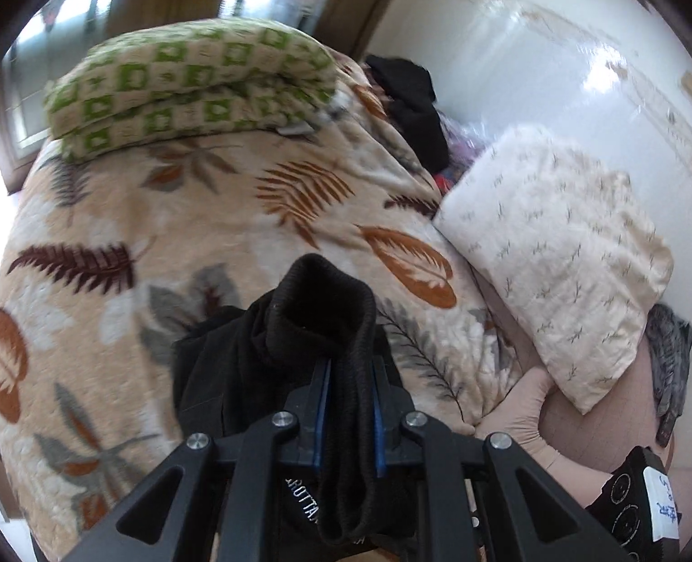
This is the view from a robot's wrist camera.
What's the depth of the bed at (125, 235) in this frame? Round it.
The bed at (125, 235) sits about 9 inches away.
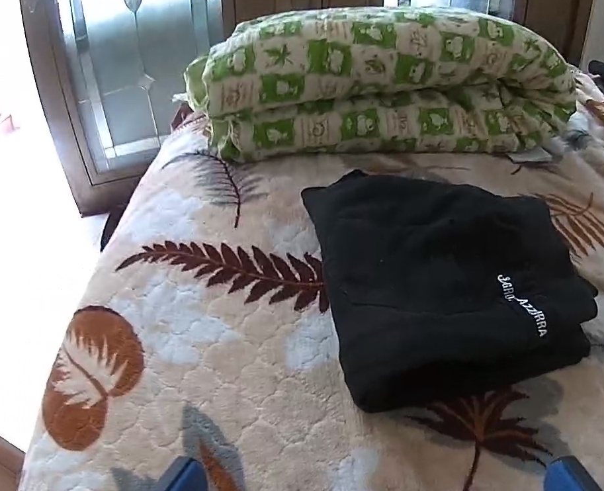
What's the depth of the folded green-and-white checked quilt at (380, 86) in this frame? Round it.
The folded green-and-white checked quilt at (380, 86) sits about 16 inches away.
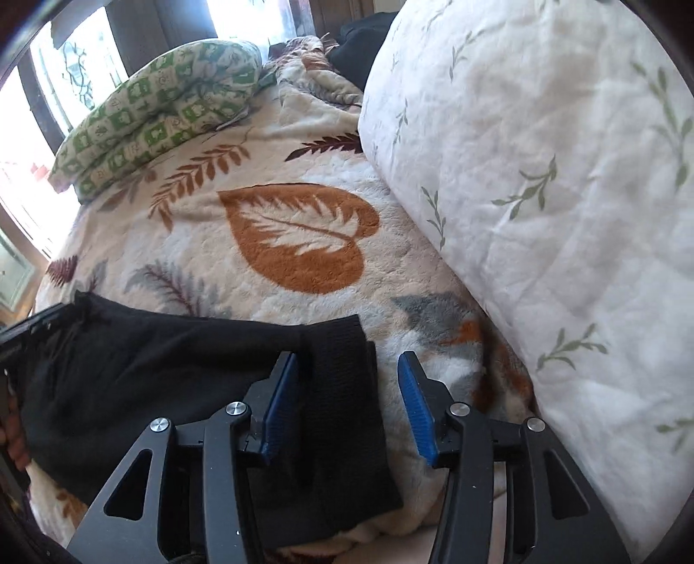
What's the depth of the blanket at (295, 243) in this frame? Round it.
The blanket at (295, 243) sits about 8 inches away.
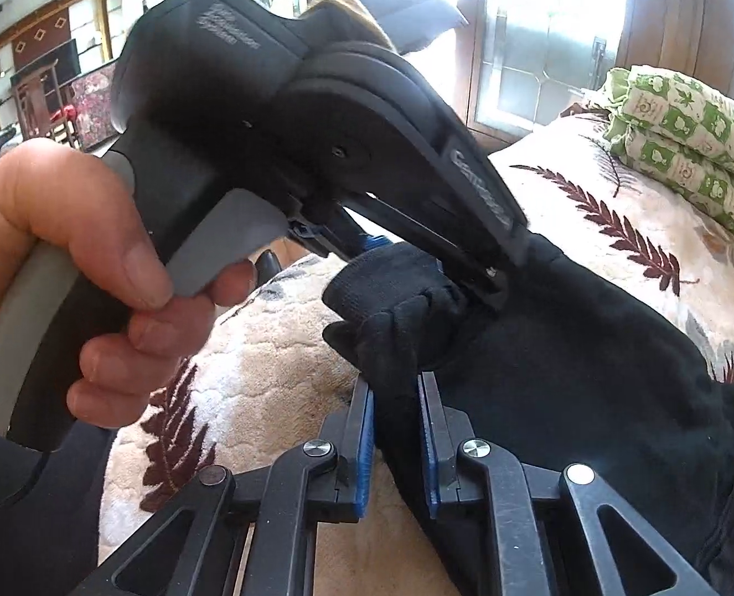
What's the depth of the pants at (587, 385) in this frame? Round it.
The pants at (587, 385) sits about 6 inches away.
